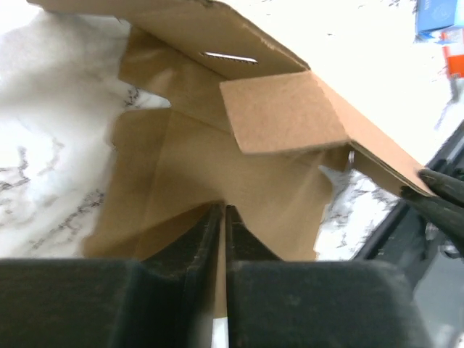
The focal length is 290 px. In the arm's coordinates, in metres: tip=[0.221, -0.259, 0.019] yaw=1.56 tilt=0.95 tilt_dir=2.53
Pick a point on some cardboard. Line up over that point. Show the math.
Cardboard: pixel (218, 157)
Where the gripper would land: (214, 210)
Gap right in the image ~ 0.002 m
Gap up in the image ~ 0.029 m
Image right, in the arm's axes = (cos(yaw), sin(yaw)) = (cos(1.56), sin(1.56)) = (0.011, 1.000)
Image up, in the arm's axes = (-sin(yaw), cos(yaw)) = (-1.000, 0.011)
Move = gap right * image right + gap up * image up = 0.002 * (0.011, 1.000) + 0.029 * (-1.000, 0.011) = (-0.029, 0.002) m
New position = tip + move = (0.221, -0.259) + (-0.029, 0.002) = (0.192, -0.257) m
Distance to move = sqrt((-0.029)**2 + 0.002**2) = 0.029 m
Lined up before the move (within 0.02 m)? 0.029 >= 0.02, so no
